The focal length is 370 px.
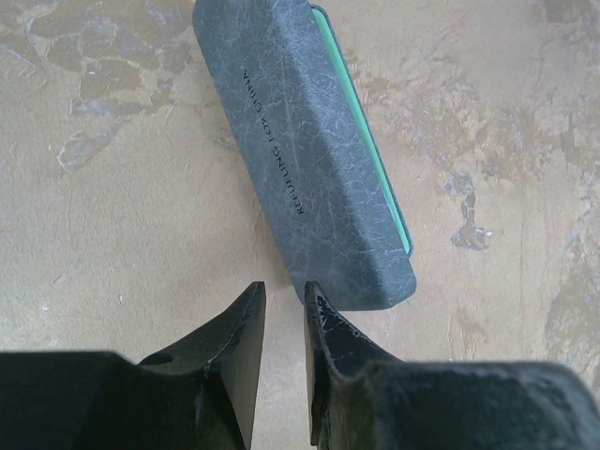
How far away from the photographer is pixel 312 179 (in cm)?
14.4

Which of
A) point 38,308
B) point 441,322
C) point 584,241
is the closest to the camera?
point 38,308

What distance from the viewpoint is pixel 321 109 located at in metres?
0.132

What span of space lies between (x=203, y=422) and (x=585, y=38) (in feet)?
1.448

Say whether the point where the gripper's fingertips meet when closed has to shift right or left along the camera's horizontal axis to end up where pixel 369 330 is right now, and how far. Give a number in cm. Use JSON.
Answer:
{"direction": "right", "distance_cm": 4.8}

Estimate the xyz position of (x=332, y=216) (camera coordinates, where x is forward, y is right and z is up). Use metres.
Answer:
(0.141, 0.011, 0.005)

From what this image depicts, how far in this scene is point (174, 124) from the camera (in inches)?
7.66

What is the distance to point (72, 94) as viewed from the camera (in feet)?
0.585

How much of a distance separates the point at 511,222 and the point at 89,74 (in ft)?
0.958

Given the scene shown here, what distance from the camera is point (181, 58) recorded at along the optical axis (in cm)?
19.9

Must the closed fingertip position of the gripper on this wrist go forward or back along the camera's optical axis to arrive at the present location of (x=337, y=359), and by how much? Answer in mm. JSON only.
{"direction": "back", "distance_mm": 72}

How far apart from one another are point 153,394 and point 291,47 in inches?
4.85

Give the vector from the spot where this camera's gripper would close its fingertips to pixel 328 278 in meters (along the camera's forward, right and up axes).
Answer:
(0.008, 0.018, 0.003)

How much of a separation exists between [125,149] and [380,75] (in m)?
0.168

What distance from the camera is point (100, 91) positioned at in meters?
0.183

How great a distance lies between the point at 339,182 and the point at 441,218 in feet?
0.475

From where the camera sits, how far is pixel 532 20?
31.0 centimetres

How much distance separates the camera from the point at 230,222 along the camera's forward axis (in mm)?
200

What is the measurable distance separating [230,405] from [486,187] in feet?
0.843

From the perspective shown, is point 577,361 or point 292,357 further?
point 577,361

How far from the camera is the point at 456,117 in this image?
0.267 metres

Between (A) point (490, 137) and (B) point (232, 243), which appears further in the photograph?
(A) point (490, 137)

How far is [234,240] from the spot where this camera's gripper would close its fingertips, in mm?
62

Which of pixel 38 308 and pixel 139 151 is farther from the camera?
pixel 139 151

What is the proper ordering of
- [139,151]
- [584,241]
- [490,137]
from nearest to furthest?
[139,151]
[490,137]
[584,241]

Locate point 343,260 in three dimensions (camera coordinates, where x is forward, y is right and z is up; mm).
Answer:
(145, 15, -13)

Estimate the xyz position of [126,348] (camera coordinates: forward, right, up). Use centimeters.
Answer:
(17.5, -8.7, -5.8)
